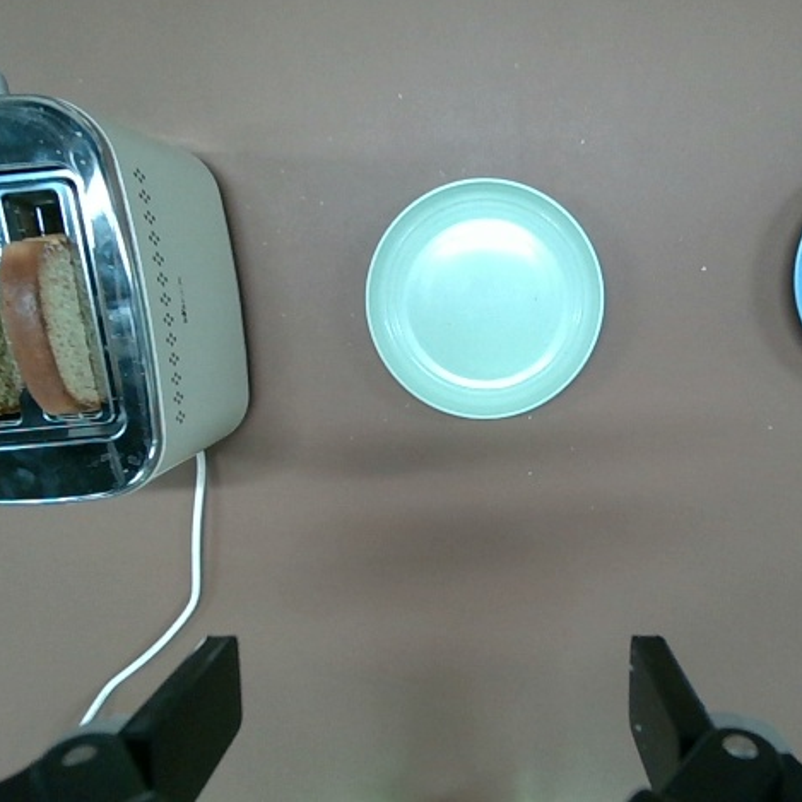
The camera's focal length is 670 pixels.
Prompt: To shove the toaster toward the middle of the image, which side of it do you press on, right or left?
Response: left

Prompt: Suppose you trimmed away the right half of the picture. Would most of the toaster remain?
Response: yes

